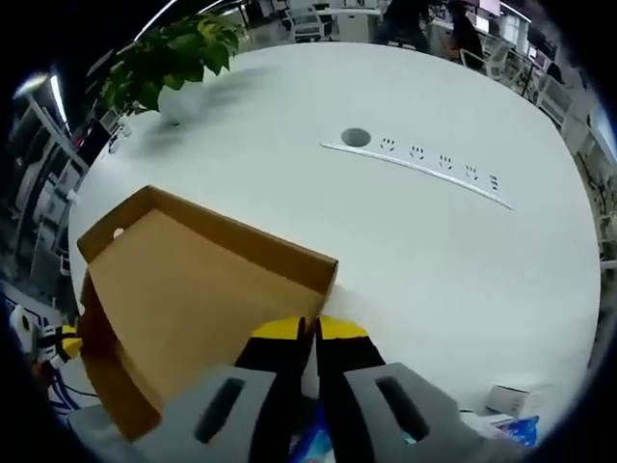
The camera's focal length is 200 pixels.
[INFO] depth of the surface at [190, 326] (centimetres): 14.6
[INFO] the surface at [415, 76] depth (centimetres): 32.9
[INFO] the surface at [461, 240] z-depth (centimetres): 17.3
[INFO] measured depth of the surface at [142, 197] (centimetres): 22.9
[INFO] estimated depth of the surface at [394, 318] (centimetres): 15.8
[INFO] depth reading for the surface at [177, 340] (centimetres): 13.5
